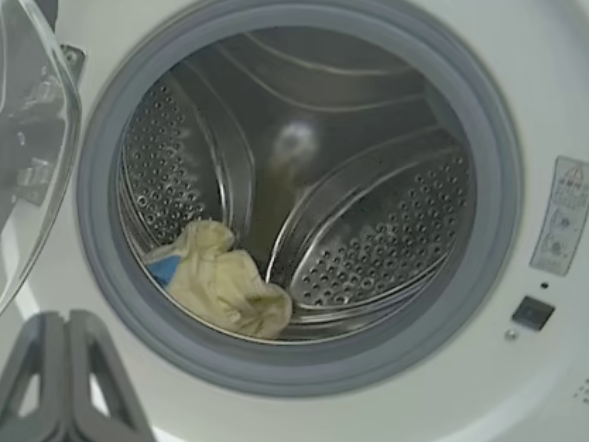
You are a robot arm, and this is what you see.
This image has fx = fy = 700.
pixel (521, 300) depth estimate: 22.9 inches
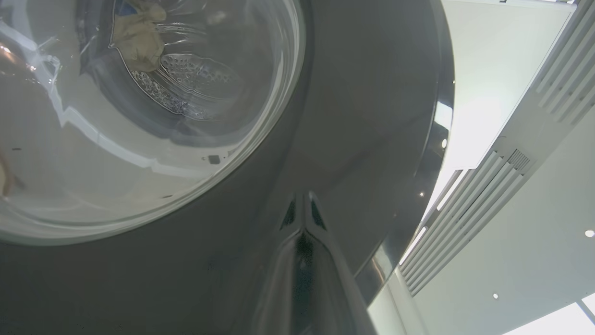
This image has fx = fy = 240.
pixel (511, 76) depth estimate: 28.9 inches
